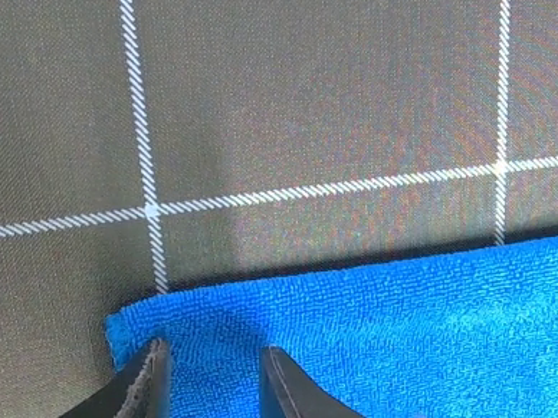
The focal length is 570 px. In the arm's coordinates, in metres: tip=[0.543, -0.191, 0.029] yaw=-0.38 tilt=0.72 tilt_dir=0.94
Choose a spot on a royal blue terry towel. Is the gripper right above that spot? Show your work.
Royal blue terry towel: pixel (555, 333)
Spot straight below the gripper: (208, 348)
Error right in the image ≈ 0.110 m
Error up in the image ≈ -0.001 m
Image right, in the arm's axes = (cos(yaw), sin(yaw)) = (cos(-0.38), sin(-0.38)) = (0.929, -0.371)
Image up, in the arm's axes = (-sin(yaw), cos(yaw)) = (0.371, 0.929)
Move = error right × image right + error up × image up = 0.110 × (0.929, -0.371) + (-0.001) × (0.371, 0.929) = (0.102, -0.042) m
New position = tip + move = (0.543, -0.191) + (0.102, -0.042) = (0.645, -0.233) m
Distance to move = √(0.102² + (-0.042)²) = 0.110 m
Lined up (within 0.02 m)? 0.110 ≥ 0.02, so no
